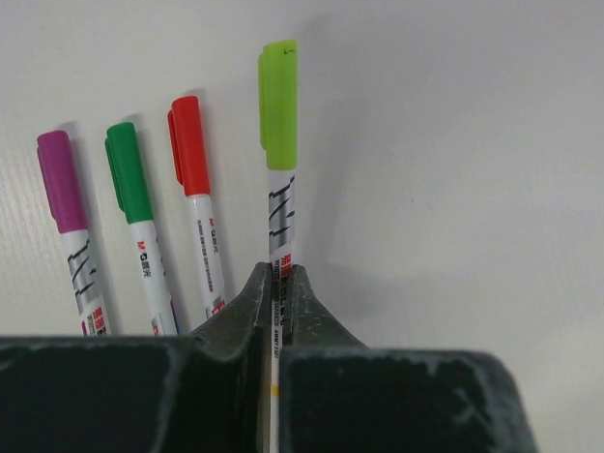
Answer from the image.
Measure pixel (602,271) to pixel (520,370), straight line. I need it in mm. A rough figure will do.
63 mm

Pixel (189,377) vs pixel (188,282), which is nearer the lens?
pixel (189,377)

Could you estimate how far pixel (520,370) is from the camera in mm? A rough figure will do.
178 mm

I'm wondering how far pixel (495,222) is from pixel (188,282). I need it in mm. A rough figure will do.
144 mm

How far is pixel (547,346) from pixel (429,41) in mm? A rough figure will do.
155 mm

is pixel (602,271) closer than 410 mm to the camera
yes

